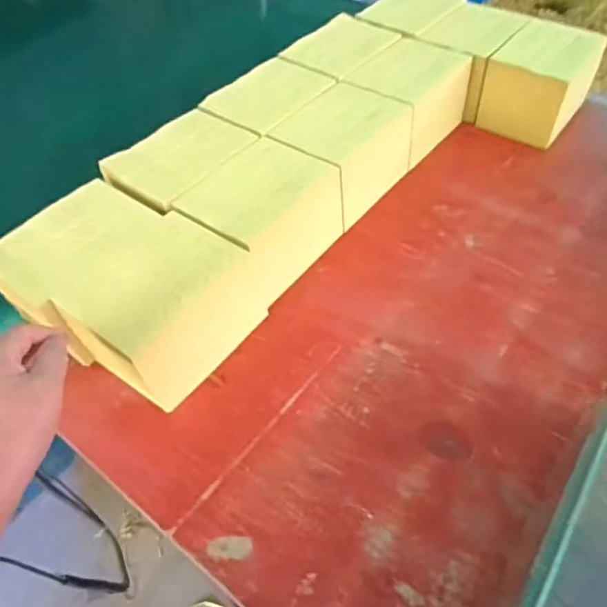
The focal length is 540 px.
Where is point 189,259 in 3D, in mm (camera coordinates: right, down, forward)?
(-115, -44, 542)

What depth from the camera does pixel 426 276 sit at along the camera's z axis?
2.150ft

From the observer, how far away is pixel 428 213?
720 mm

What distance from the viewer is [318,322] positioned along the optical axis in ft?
2.04

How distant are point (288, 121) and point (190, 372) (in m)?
0.34

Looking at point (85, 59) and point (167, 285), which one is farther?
point (85, 59)

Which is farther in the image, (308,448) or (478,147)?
(478,147)

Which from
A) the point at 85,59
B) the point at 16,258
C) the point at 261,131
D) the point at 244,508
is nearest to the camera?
the point at 244,508

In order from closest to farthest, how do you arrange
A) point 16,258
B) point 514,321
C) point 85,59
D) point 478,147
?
point 16,258 → point 514,321 → point 478,147 → point 85,59

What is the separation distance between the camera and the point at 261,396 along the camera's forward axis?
0.56 metres

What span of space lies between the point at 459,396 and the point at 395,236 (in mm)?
237

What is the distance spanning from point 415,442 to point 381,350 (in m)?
0.11

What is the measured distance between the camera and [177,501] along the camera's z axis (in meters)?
0.50

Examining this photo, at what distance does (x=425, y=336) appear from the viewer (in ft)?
1.97

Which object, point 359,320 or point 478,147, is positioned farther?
point 478,147

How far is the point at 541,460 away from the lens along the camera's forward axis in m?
0.51

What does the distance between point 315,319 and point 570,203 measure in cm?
38.4

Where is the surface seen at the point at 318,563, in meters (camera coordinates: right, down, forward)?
(0.013, 0.221, 0.457)

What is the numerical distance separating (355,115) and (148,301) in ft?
1.20

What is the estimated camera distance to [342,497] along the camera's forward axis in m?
0.49

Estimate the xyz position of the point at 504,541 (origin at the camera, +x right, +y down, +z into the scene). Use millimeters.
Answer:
(172, 204, 460)

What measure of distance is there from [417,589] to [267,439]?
0.19 metres

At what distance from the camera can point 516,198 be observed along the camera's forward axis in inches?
28.66
